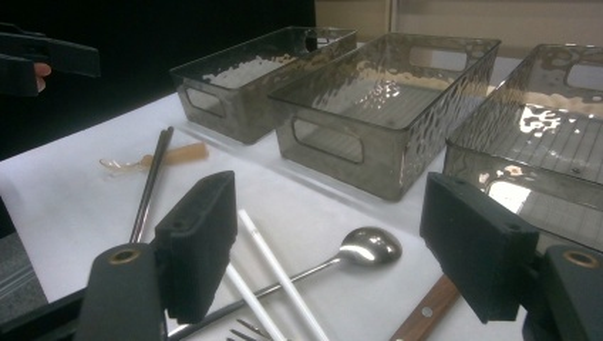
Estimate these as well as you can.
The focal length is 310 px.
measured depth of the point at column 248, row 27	101.6 cm
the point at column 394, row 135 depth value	24.0 cm
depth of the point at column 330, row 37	53.0 cm
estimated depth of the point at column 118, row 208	32.2 cm
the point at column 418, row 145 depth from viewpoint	27.1 cm
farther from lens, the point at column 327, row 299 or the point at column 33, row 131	The point at column 33, row 131
